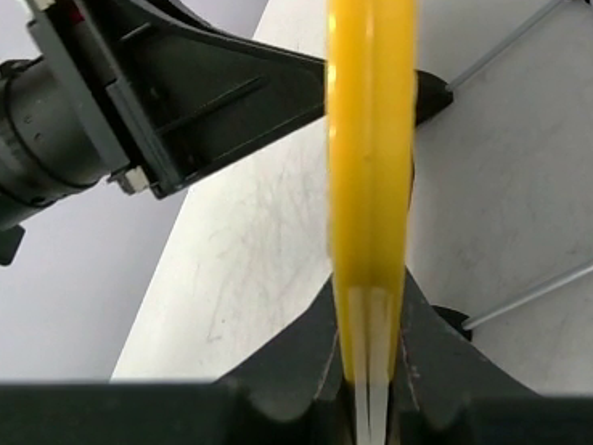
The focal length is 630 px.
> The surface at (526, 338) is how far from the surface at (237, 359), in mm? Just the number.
290
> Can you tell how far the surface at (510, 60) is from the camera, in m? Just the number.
0.322
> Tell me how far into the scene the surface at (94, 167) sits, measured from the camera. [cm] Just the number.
29.0
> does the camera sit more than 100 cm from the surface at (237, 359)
No.
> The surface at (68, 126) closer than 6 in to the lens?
No.
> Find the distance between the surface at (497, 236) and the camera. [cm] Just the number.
28.6
